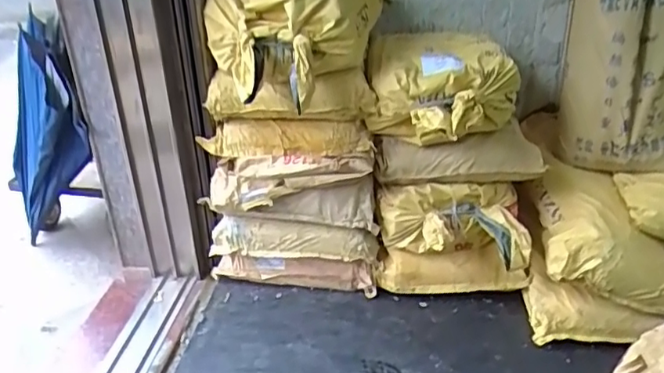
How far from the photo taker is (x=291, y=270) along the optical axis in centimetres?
172.8

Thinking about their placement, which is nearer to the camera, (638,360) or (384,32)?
(638,360)

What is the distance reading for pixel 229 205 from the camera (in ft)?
5.273

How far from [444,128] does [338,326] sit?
64.3cm

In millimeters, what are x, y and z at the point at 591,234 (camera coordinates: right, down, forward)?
(638, 118, 1449)

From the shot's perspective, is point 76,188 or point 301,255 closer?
point 301,255

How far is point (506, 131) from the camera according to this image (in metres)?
1.487

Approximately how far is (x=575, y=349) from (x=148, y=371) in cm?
108.2

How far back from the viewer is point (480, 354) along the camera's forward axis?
151.0cm

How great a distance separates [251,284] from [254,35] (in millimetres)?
799

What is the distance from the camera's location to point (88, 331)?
68.46 inches

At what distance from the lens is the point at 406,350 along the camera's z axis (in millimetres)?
1523

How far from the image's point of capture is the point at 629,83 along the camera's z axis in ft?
4.978

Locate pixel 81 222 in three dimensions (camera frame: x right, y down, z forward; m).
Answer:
(-1.024, 0.145, 2.406)

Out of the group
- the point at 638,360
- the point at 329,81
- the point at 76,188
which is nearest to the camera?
the point at 638,360

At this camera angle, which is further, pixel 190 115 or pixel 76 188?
pixel 76 188

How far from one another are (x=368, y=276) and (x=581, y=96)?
2.509 ft

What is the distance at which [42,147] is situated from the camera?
1876mm

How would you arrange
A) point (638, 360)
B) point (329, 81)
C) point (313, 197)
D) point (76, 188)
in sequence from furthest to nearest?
point (76, 188) > point (313, 197) > point (329, 81) > point (638, 360)

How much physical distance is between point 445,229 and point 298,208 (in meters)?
0.411

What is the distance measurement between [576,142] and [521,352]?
23.36 inches

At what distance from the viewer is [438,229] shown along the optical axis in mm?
1451

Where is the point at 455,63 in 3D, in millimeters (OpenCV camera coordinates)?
(302, -302, 1443)
